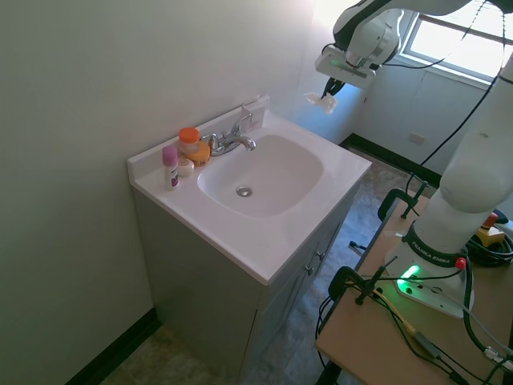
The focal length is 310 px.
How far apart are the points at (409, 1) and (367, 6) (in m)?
0.100
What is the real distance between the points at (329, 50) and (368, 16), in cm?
22.3
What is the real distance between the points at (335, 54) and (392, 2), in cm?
28.2
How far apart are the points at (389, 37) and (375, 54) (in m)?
0.051
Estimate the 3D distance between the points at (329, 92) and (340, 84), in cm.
4.3
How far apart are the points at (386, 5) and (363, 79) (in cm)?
34.1
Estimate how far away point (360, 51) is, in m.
0.832
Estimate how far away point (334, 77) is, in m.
1.015
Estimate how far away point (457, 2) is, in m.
0.611
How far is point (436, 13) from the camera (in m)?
0.652
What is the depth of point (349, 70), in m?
1.000
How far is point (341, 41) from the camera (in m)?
0.813
